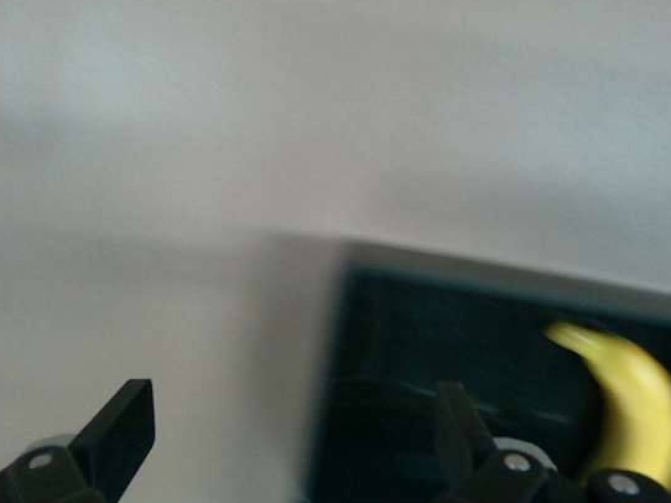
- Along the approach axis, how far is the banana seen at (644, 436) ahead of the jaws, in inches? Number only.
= 6.3
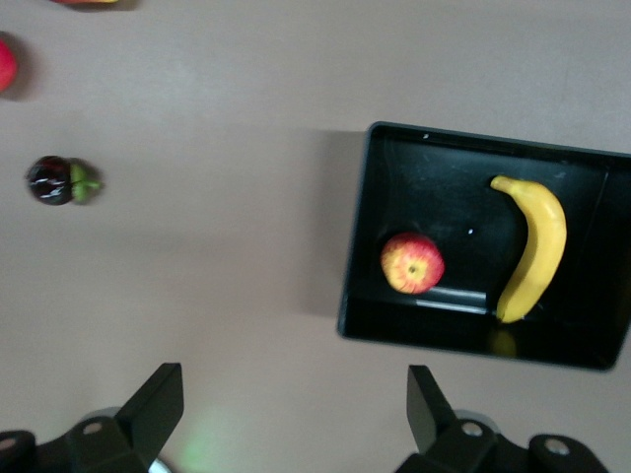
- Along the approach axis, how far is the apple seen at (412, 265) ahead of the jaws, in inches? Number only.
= 11.2
